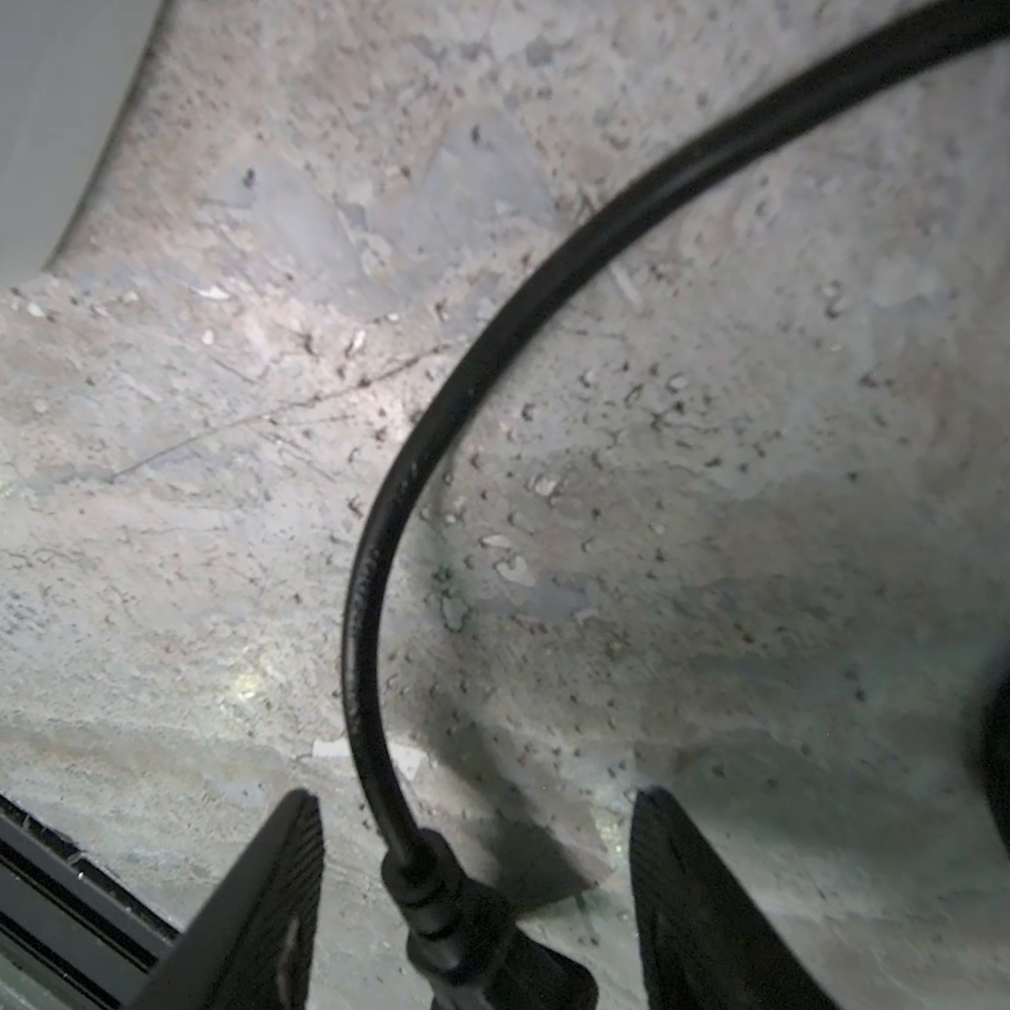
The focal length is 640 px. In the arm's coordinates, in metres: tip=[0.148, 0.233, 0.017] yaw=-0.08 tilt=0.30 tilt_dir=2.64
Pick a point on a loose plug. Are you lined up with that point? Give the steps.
Loose plug: at (483, 948)
Spot straight below the gripper: (489, 762)
Error right in the image ≈ 0.004 m
Error up in the image ≈ -0.015 m
Image right, in the arm's axes = (cos(yaw), sin(yaw)) = (cos(-0.08), sin(-0.08)) = (0.997, -0.080)
Image up, in the arm's axes = (-sin(yaw), cos(yaw)) = (0.080, 0.997)
Move = error right × image right + error up × image up = 0.004 × (0.997, -0.080) + (-0.015) × (0.080, 0.997) = (0.003, -0.015) m
Goal = tip + move = (0.148, 0.233) + (0.003, -0.015) = (0.151, 0.218) m
Distance to move = √(0.003² + (-0.015)²) = 0.015 m
Lined up (within 0.02 m)? 0.015 < 0.02, so yes
